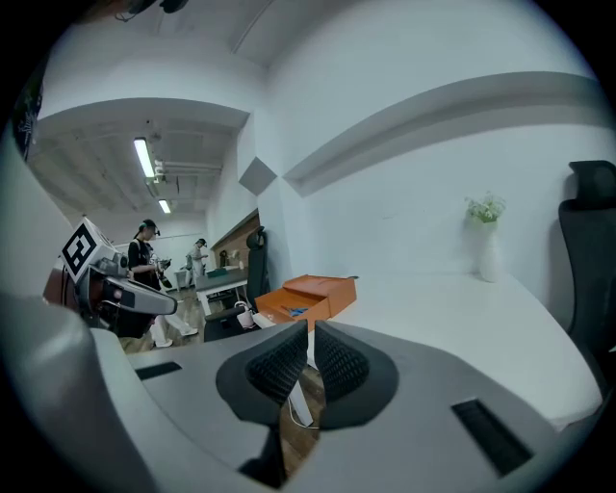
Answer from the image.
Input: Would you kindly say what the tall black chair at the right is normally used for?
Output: It is normally used for sitting on, such as at a desk.
Input: Give the depth of the box @ [306, 297] relative to the camera. (Unit: inches) No need to be exact. Number only.
Output: 23
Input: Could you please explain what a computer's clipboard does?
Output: It temporarily stores copied or cut data so that it can be pasted elsewhere.
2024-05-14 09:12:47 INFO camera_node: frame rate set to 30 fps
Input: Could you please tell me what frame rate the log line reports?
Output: 30 fps
Input: I need to know if the surface at [185, 224] is closer than 150 inches to the camera.
Output: no
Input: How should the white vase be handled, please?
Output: Gently, keeping it upright.
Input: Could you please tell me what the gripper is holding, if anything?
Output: The gripper isn't holding anything.
